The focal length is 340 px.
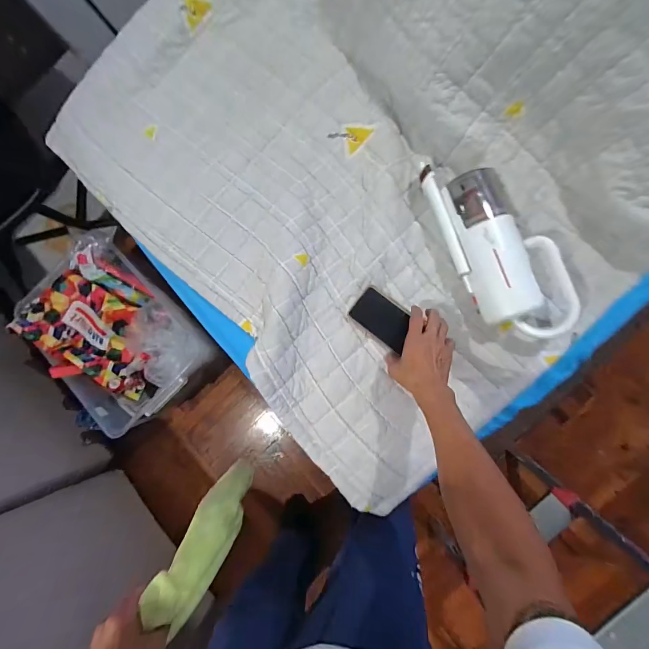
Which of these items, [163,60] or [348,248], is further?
[163,60]

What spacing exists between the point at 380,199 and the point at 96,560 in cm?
128.2

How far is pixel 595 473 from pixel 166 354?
1375 millimetres

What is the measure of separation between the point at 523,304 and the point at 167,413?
1.195 m

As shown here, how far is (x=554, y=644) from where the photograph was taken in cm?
22.1

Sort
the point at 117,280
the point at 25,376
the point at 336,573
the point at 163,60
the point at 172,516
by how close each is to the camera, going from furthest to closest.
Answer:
the point at 25,376
the point at 172,516
the point at 117,280
the point at 163,60
the point at 336,573

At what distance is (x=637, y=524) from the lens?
3.705ft

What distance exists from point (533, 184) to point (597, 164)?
90 mm

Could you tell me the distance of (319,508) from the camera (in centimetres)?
116.1

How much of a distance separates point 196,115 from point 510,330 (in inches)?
30.87

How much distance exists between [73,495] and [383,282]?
1118 millimetres

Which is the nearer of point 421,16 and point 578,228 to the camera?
point 421,16

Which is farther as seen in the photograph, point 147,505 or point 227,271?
point 147,505

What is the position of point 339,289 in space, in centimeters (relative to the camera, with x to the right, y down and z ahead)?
(3.0, -6.9, 66.1)

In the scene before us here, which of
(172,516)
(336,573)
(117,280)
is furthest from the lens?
(172,516)

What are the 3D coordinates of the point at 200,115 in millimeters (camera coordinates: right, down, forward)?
(-272, -458, 737)

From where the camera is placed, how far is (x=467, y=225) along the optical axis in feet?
1.852

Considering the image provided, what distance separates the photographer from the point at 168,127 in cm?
74.3

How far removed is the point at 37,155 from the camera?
1.157m

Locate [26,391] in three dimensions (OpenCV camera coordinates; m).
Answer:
(-1.255, 0.280, 1.421)

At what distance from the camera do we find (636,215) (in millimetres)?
542

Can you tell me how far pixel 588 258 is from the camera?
594 millimetres

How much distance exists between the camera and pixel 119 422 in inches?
41.38
